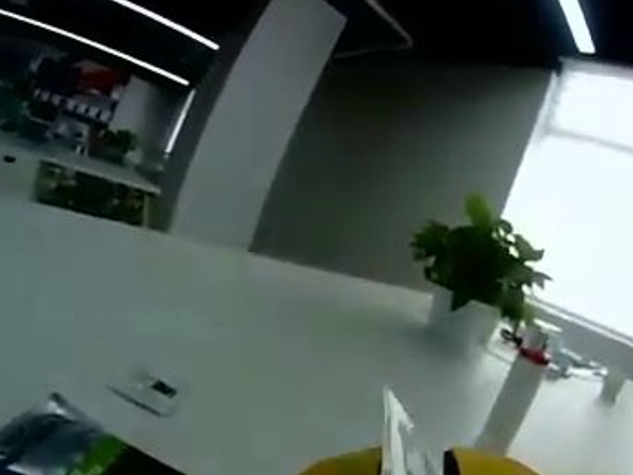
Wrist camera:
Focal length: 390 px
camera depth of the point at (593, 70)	2.02 metres
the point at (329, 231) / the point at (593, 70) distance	2.51 metres
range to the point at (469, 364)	0.76 metres
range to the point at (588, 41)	1.69 metres
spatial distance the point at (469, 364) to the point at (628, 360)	1.58 metres
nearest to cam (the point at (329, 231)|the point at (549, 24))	the point at (549, 24)
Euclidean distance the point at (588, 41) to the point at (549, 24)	0.55 metres
